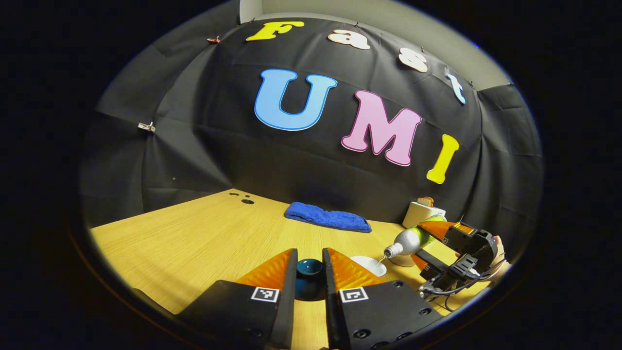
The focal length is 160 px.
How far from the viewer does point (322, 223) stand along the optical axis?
22.28 inches

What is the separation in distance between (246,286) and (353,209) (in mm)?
746

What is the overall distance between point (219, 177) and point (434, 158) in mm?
1154

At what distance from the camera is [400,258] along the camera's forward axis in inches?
13.38

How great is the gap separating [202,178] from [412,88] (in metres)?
1.216

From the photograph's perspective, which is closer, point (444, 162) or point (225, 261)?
point (225, 261)

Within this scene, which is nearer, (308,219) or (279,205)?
(308,219)

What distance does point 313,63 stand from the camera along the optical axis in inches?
21.76

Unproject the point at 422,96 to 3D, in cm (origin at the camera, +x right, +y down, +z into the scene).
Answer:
(61.6, -52.9, 60.9)

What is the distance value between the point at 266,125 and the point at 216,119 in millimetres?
247

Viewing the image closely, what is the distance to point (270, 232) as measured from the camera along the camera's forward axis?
1.308ft

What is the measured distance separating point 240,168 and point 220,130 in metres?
0.230

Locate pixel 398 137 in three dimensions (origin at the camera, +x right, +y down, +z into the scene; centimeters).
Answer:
(40.7, -22.8, 66.2)

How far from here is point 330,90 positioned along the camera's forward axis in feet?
1.968

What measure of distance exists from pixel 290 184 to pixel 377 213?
48.1cm

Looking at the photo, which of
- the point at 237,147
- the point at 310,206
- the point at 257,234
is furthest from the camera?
the point at 310,206

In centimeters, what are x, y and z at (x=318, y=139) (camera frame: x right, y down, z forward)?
(1.7, -19.4, 66.1)

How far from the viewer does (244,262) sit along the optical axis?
22.4 centimetres

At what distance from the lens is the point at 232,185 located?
72.5 cm

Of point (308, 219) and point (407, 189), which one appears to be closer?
point (308, 219)

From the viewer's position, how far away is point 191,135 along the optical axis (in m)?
0.512

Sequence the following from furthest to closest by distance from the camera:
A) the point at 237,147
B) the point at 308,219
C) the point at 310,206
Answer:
1. the point at 310,206
2. the point at 237,147
3. the point at 308,219

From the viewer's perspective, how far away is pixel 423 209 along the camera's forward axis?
634 millimetres
